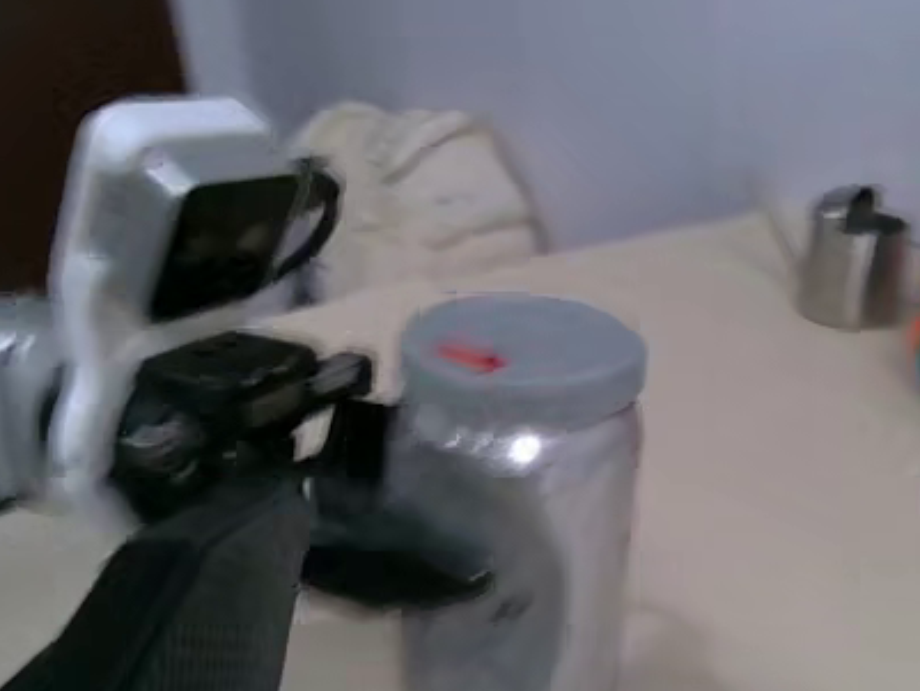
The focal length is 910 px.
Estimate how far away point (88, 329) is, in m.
0.220
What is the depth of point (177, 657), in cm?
6.7
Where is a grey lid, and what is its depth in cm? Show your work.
Position in the image: (499, 359)
Edge pixels: (401, 347), (646, 371)
Size in pixels = √((646 - 401)² + (371 - 347)²) = 246 px
Actual size ≈ 6.0 cm
Depth = focal length · actual size / size in pixels = 910 · 6.0 / 246 = 22.2 cm
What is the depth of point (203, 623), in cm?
7.2
